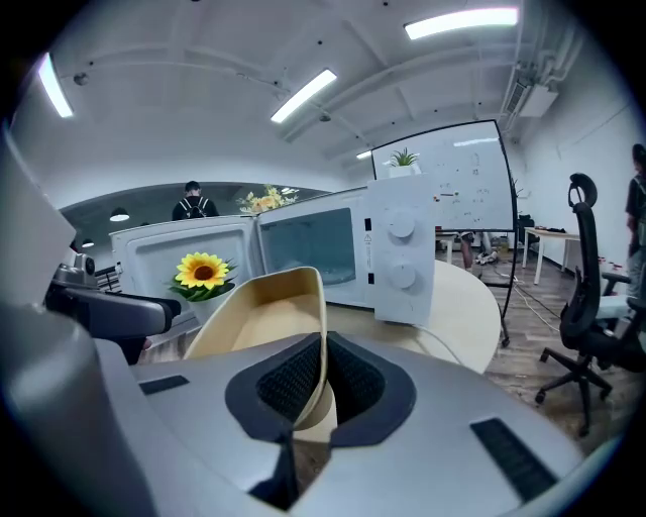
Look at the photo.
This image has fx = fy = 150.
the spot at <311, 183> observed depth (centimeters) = 416
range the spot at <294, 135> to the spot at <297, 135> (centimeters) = 7
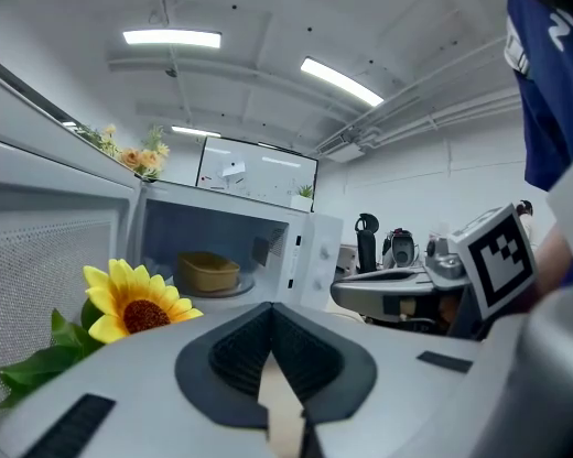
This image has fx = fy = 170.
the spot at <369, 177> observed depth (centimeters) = 374
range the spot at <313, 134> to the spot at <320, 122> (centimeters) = 57
